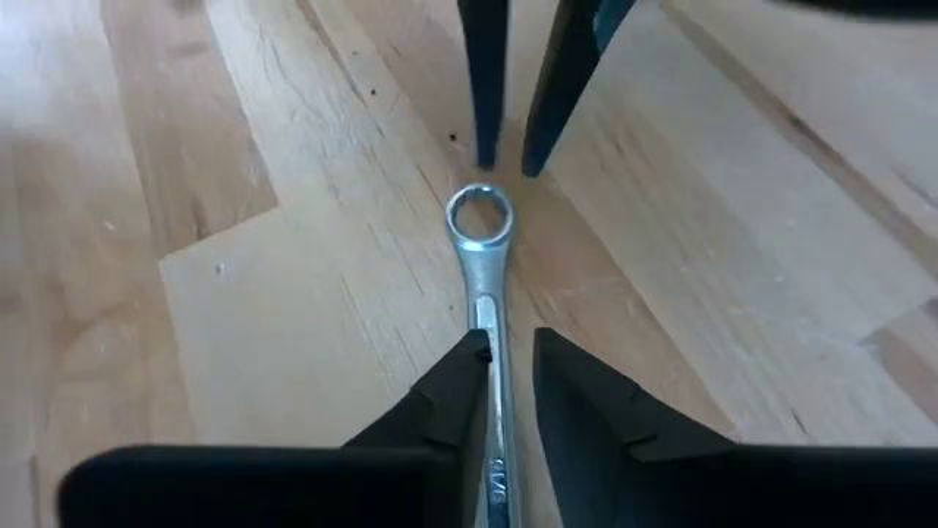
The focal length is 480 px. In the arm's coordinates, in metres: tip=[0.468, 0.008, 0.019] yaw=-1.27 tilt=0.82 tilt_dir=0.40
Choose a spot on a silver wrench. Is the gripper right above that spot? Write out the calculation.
Silver wrench: pixel (487, 299)
Going straight down, the gripper lands at: (519, 374)
Offset right in the image ≈ -0.009 m
Offset up in the image ≈ 0.023 m
Image right, in the arm's axes = (cos(yaw), sin(yaw)) = (cos(-1.27), sin(-1.27)) = (0.296, -0.955)
Image up, in the arm's axes = (-sin(yaw), cos(yaw)) = (0.955, 0.296)
Move = offset right * image right + offset up * image up = -0.009 * (0.296, -0.955) + 0.023 * (0.955, 0.296) = (0.019, 0.015) m
New position = tip + move = (0.468, 0.008) + (0.019, 0.015) = (0.487, 0.023) m
Length of the move = sqrt(0.019^2 + 0.015^2) = 0.024 m
Lined up (within 0.02 m)? 0.024 >= 0.02, so no
